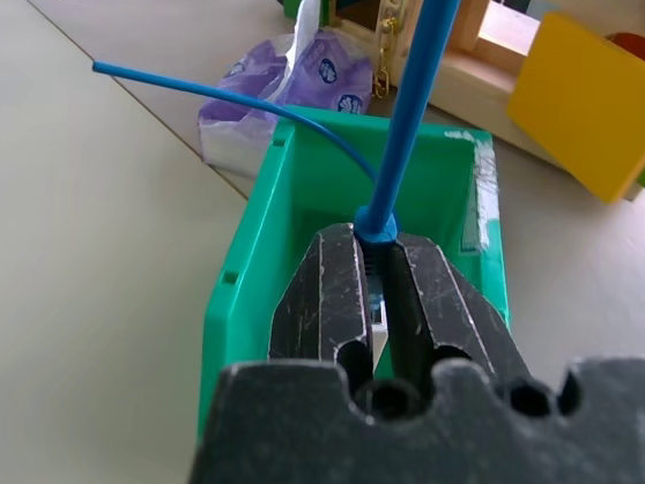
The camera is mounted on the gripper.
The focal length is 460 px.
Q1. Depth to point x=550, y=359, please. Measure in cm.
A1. around 23.2 cm

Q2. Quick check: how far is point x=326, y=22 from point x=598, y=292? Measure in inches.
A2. around 11.1 in

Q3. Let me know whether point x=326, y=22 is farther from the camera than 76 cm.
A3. no

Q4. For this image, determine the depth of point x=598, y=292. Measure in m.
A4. around 0.258 m

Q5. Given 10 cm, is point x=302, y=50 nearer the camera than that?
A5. no

